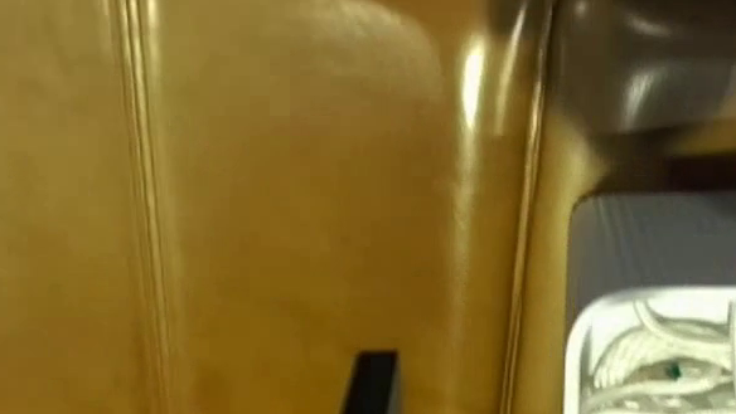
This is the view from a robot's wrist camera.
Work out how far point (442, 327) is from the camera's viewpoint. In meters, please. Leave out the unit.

0.523

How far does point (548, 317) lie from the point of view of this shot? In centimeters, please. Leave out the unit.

50.3

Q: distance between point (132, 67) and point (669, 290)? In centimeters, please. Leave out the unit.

31.9

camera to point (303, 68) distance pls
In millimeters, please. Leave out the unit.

503

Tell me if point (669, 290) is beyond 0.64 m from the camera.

no

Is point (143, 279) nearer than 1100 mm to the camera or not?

yes

